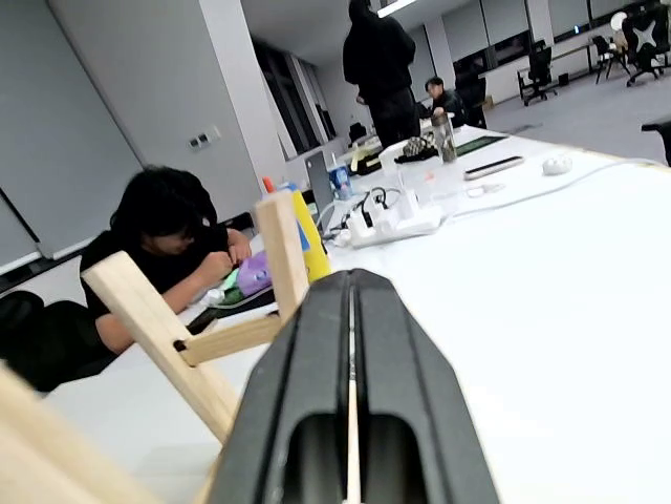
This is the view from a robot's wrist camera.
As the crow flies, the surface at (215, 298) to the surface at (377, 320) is 32.9 in.
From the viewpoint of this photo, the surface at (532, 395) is 10.9 in away.
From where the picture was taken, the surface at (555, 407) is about 10.2 in away.
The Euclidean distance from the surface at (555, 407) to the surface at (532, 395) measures 0.8 in.
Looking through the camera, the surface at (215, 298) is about 32.8 in away.
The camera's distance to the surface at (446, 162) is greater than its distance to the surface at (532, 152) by 14.3 in.
